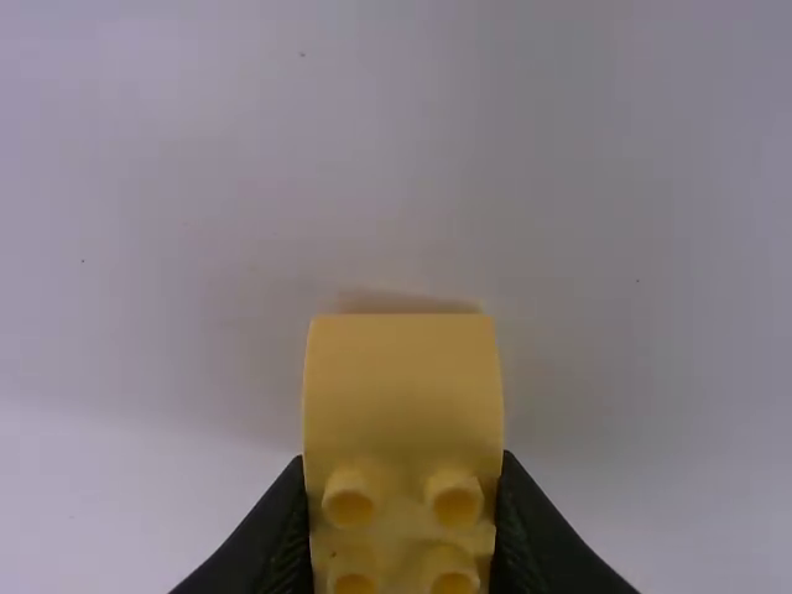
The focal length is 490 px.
The straight-line distance between the gripper tips and the pale yellow block located at (402, 399) is 2.8 cm.
